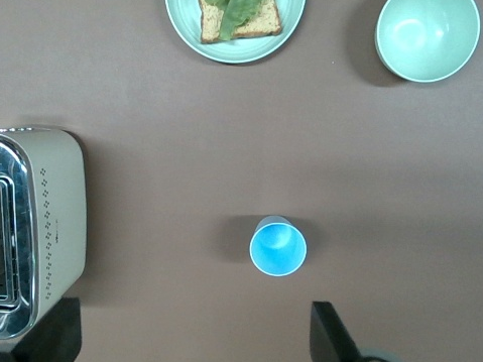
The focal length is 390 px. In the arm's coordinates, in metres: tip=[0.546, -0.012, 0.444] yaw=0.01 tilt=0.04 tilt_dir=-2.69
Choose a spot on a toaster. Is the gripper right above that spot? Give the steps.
Toaster: at (14, 181)
Spot straight below the gripper: (225, 184)
Error right in the picture ≈ -0.235 m
Error up in the picture ≈ 0.030 m
Picture right, in the arm's axes = (cos(yaw), sin(yaw)) = (cos(0.01), sin(0.01)) = (1.000, 0.010)
Picture up, in the arm's axes = (-sin(yaw), cos(yaw)) = (-0.010, 1.000)
Move = error right × picture right + error up × picture up = -0.235 × (1.000, 0.010) + 0.030 × (-0.010, 1.000) = (-0.235, 0.028) m
New position = tip + move = (0.546, -0.012) + (-0.235, 0.028) = (0.311, 0.016) m
Length of the move = √((-0.235)² + 0.028²) = 0.237 m
Lined up (within 0.02 m)? 0.237 ≥ 0.02, so no
